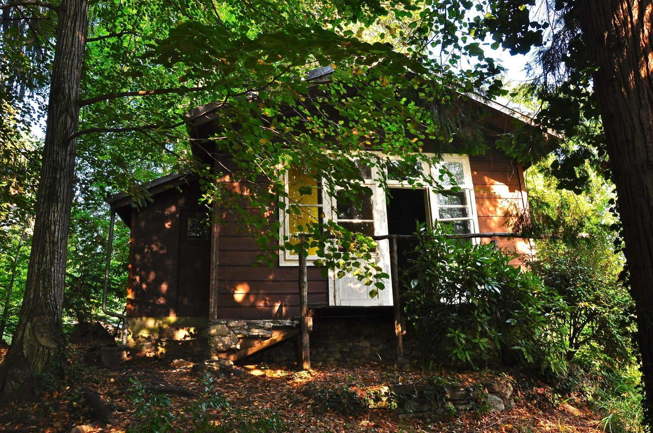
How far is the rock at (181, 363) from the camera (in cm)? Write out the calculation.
Opposite edges: (169, 364), (193, 363)
Physical size ≈ 36.0 cm
Size in pixels = sqrt((193 - 169)^2 + (364 - 363)^2) = 24 px
Focal length ≈ 480 px
Distance = focal length * physical size / size in pixels = 480 * 36.0 / 24 = 720.0 cm
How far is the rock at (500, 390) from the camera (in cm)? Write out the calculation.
Opposite edges: (484, 382), (512, 395)
Physical size ≈ 36.7 cm
Size in pixels = sqrt((512 - 484)^2 + (395 - 382)^2) = 31 px
Distance = focal length * physical size / size in pixels = 480 * 36.7 / 31 = 568.3 cm
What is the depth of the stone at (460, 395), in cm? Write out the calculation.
Opposite edges: (446, 395), (471, 397)
Physical size ≈ 29.1 cm
Size in pixels = sqrt((471 - 446)^2 + (397 - 395)^2) = 25 px
Distance = focal length * physical size / size in pixels = 480 * 29.1 / 25 = 558.7 cm
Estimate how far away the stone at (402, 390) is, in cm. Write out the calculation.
Opposite edges: (390, 390), (415, 390)
Physical size ≈ 28.4 cm
Size in pixels = 415 - 390 = 25 px
Distance = focal length * physical size / size in pixels = 480 * 28.4 / 25 = 545.3 cm
